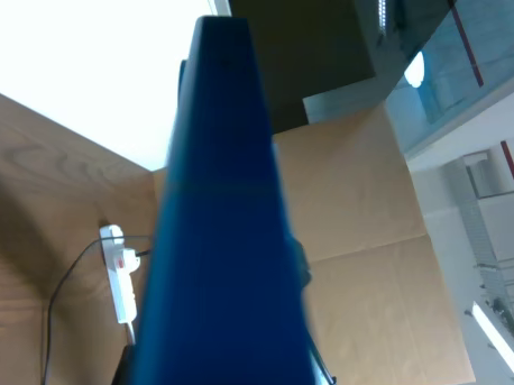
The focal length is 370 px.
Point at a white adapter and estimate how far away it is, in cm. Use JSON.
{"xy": [122, 259], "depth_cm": 74.1}
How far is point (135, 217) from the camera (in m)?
1.00
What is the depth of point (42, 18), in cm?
44.0
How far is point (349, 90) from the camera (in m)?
1.06
